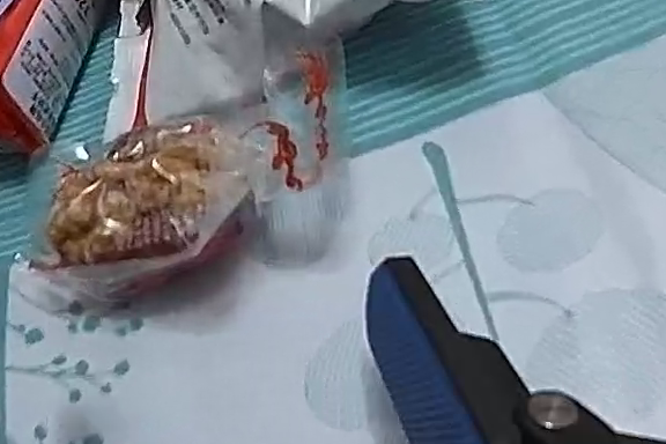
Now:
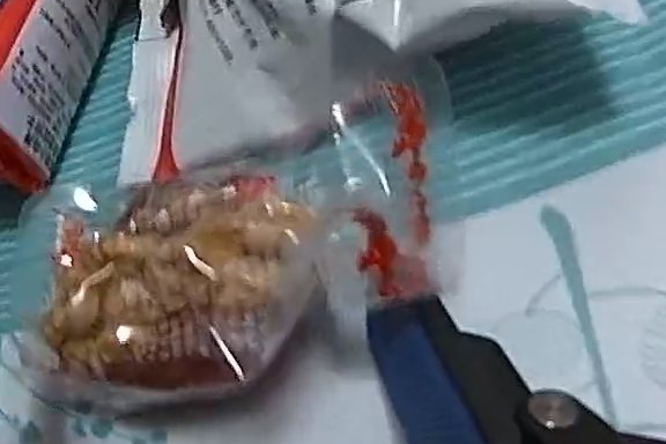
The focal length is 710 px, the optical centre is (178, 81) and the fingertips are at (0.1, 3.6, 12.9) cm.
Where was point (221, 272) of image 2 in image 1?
[179, 178]
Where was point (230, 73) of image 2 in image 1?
[189, 53]
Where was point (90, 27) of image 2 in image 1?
[81, 27]
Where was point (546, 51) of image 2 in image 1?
[430, 32]
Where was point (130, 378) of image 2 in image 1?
[113, 260]
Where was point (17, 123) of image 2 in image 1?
[25, 97]
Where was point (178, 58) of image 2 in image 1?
[150, 44]
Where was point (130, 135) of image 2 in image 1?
[113, 106]
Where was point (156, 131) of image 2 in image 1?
[133, 98]
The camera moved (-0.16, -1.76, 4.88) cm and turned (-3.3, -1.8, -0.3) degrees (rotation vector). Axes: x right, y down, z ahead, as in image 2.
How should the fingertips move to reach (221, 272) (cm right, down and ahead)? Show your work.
Same point in image 1: (179, 178)
Lens distortion: small
Without the rotation = (179, 178) rotated by (3.3, 1.8, 0.3) degrees = (201, 137)
Shift in y = 137 − 272 = -135 px
Pixels from centre = 137 − 81 = 56 px
Depth = (focal length × move down − pixels from centre × move ahead) ÷ shift = (710 × (-1.76) − 56 × 4.88) ÷ (-135) = (-1249.6 − 273.28) ÷ (-135) = -1522.88 ÷ (-135) = 11.3 cm
Right of the camera = (x − centre x) × depth ÷ focal length = (221 − 178) × 11.3 ÷ 710 = 0.7 cm
Down from the camera = (y − centre y) × depth ÷ focal length = (272 − 81) × 11.3 ÷ 710 = 3.0 cm
Offset = (right, down, depth) − fingertips = (0.7, 3.0, 11.3) − (0.1, 3.6, 12.9) = (0.6, -0.6, -1.6) cm
Between the fingers? yes
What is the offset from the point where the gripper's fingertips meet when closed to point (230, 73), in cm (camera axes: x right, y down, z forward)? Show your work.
Same point in image 1: (189, 53)
Lens distortion: small
Without the rotation = (189, 53) rotated by (3.3, 1.8, 0.3) degrees = (212, 12)
Shift in y = 12 − 73 = -61 px
Pixels from centre = 12 − 81 = -69 px
Depth = (focal length × move down − pixels from centre × move ahead) ÷ shift = (710 × (-1.76) − (-69) × 4.88) ÷ (-61) = (-1249.6 − (-336.72)) ÷ (-61) = -912.88 ÷ (-61) = 15.0 cm
Right of the camera = (x − centre x) × depth ÷ focal length = (230 − 178) × 15.0 ÷ 710 = 1.1 cm
Down from the camera = (y − centre y) × depth ÷ focal length = (73 − 81) × 15.0 ÷ 710 = -0.2 cm
Offset = (right, down, depth) − fingertips = (1.1, -0.2, 15.0) − (0.1, 3.6, 12.9) = (1.0, -3.8, 2.1) cm
Between the fingers? no
